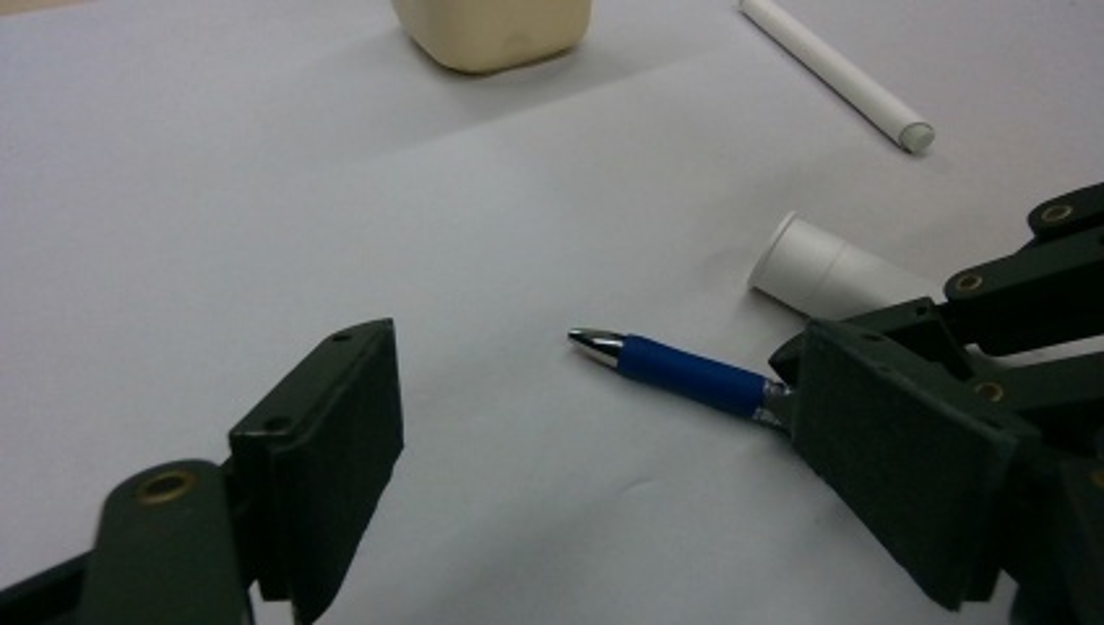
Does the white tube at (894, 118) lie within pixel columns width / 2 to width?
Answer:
yes
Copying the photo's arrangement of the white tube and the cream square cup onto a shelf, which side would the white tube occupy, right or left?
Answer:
right
